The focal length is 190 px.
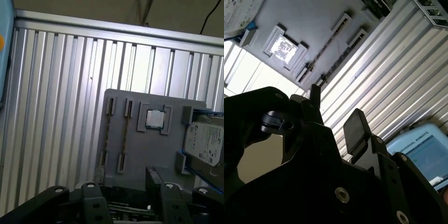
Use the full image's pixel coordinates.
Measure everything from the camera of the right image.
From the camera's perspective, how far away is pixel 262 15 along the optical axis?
299mm

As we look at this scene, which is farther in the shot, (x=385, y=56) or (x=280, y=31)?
(x=385, y=56)

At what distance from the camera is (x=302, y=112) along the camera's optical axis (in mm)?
106

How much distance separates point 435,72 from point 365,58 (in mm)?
146

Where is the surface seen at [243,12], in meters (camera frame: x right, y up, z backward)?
(-0.127, 0.136, -0.245)

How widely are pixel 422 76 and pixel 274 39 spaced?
0.293 m

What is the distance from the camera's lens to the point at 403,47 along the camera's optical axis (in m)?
0.346

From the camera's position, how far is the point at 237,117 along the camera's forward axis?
78mm

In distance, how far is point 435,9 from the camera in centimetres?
27.4

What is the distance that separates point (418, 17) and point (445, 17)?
0.418 feet

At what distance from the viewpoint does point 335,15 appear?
30.5 cm

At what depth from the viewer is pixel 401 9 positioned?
1.031ft

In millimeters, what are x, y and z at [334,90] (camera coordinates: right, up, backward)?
(-5, 45, -382)

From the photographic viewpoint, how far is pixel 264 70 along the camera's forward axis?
353 millimetres

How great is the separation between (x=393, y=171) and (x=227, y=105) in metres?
0.083

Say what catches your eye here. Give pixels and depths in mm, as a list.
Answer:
- ram [323, 49]: 332 mm

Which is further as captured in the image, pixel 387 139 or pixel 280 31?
pixel 387 139

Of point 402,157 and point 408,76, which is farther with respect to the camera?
point 408,76
